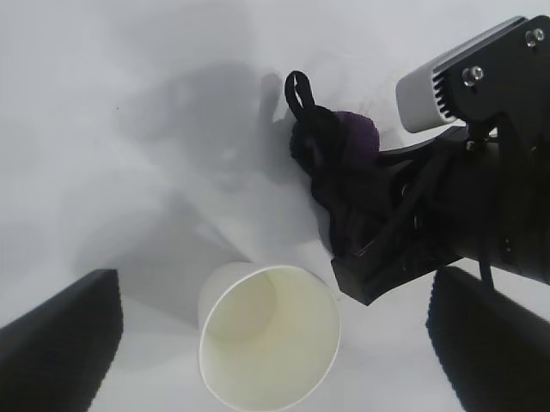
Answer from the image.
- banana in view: N
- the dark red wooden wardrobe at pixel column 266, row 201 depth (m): not in the image
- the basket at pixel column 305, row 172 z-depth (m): no basket in view
- pixel of the cup: column 268, row 343
